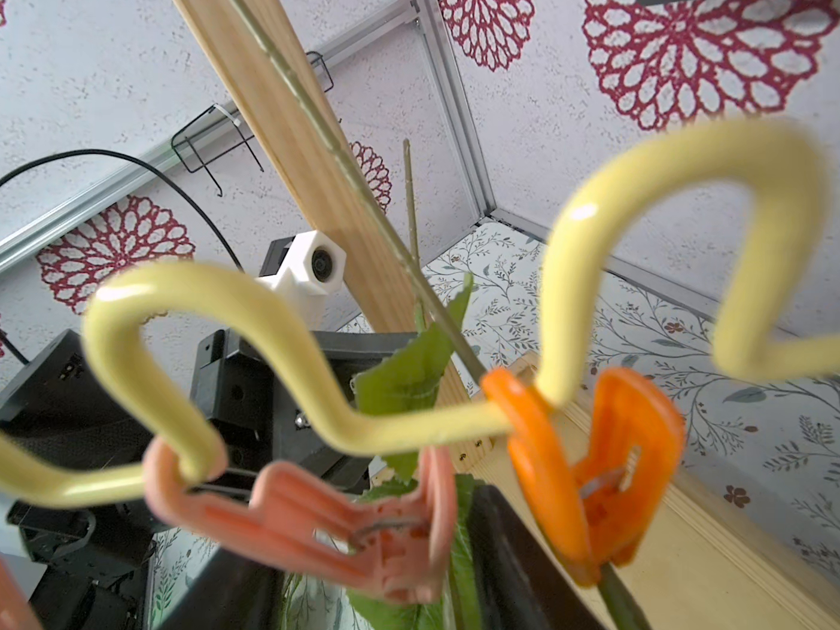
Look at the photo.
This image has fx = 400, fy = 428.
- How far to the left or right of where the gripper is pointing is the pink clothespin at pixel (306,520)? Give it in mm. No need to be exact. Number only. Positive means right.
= -14
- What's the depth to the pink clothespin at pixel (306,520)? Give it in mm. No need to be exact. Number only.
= 76
